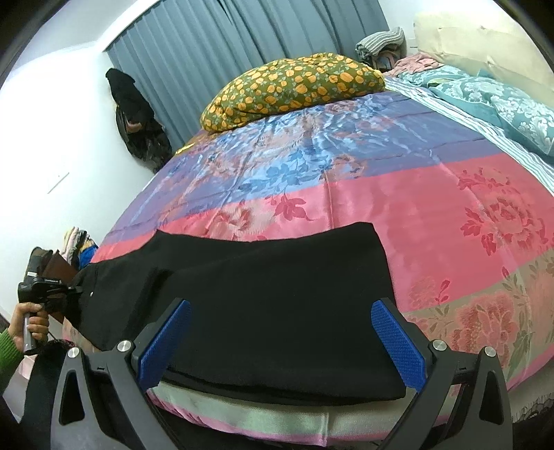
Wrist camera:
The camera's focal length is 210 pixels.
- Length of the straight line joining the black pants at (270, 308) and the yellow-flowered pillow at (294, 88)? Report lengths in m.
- 0.93 m
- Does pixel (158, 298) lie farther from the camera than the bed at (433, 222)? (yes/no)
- yes
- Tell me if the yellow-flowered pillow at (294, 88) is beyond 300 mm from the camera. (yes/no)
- yes
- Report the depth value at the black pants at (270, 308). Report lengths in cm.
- 19 cm
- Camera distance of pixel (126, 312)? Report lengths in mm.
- 246 mm
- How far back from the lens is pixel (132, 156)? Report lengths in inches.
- 77 in
